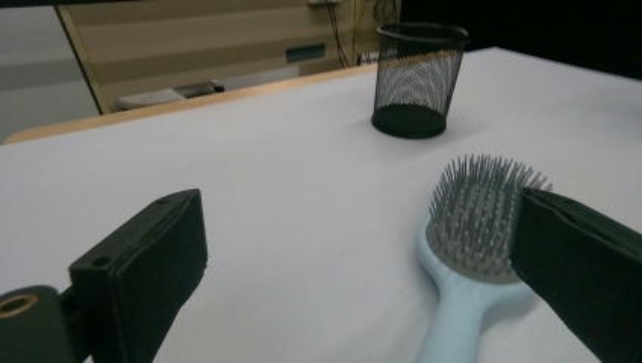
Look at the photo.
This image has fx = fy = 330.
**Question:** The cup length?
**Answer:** Looks like 4.9 in.

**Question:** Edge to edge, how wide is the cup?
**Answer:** 3.0 in

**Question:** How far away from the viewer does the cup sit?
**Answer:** 11.5 in.

